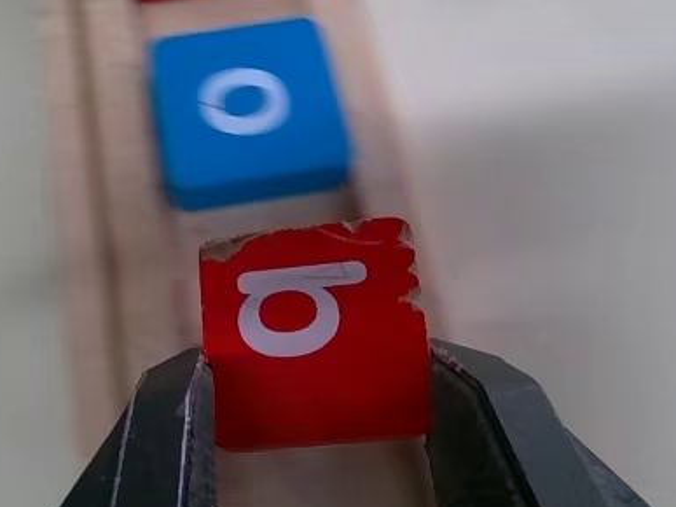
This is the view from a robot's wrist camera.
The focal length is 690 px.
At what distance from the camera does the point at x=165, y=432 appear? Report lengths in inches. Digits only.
2.8

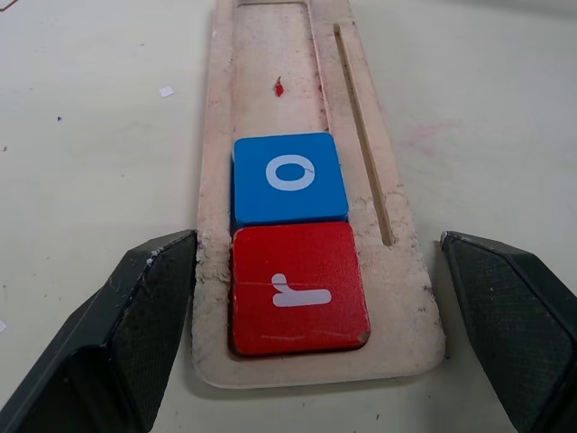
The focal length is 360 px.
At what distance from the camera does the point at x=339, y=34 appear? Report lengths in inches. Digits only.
5.5

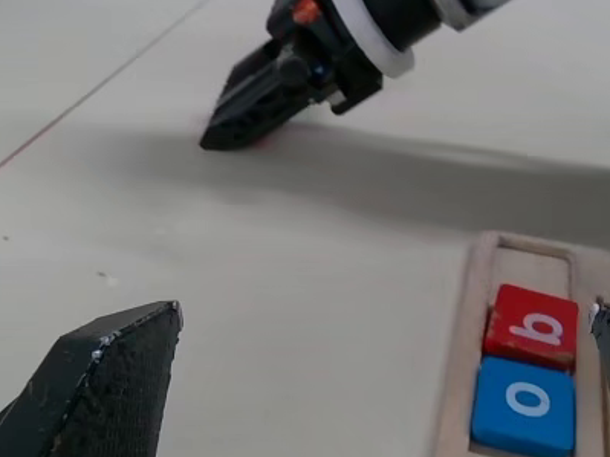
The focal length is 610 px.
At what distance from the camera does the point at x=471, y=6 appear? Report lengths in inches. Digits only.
10.7

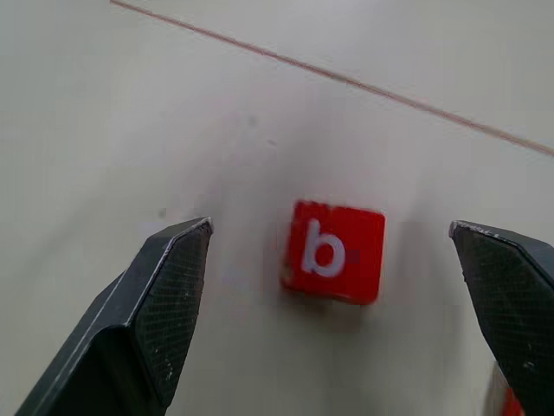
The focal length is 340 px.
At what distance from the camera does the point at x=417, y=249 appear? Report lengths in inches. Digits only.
4.6

